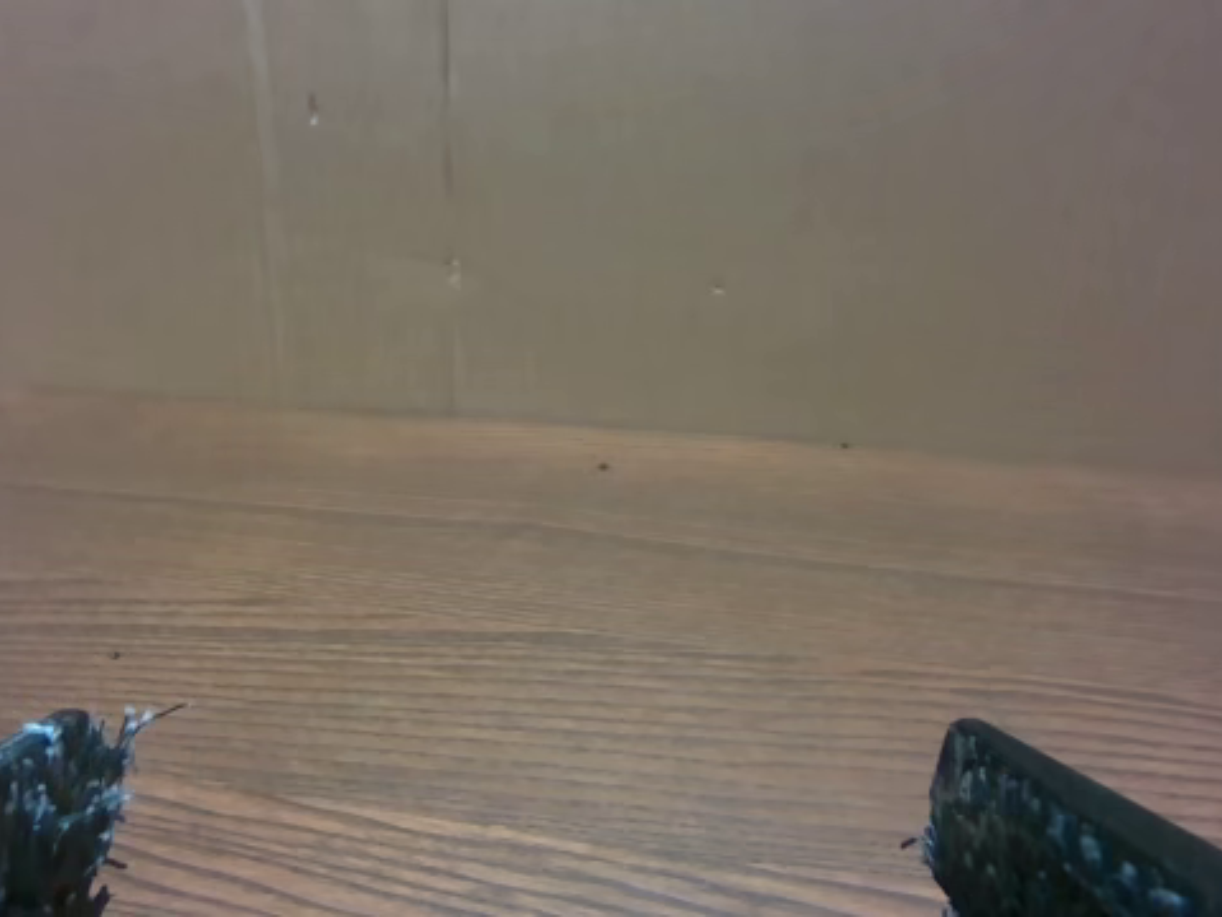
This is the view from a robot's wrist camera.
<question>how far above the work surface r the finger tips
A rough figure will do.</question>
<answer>0.19 m</answer>
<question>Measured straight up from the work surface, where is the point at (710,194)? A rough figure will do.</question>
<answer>0.17 m</answer>
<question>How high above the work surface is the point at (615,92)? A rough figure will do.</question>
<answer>0.24 m</answer>
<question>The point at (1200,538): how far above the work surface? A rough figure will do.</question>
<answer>0.00 m</answer>
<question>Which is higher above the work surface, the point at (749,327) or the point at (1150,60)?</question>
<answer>the point at (1150,60)</answer>
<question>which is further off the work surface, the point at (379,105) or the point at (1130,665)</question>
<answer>the point at (379,105)</answer>
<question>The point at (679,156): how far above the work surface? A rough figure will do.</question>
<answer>0.20 m</answer>
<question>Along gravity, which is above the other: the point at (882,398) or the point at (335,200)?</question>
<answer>the point at (335,200)</answer>
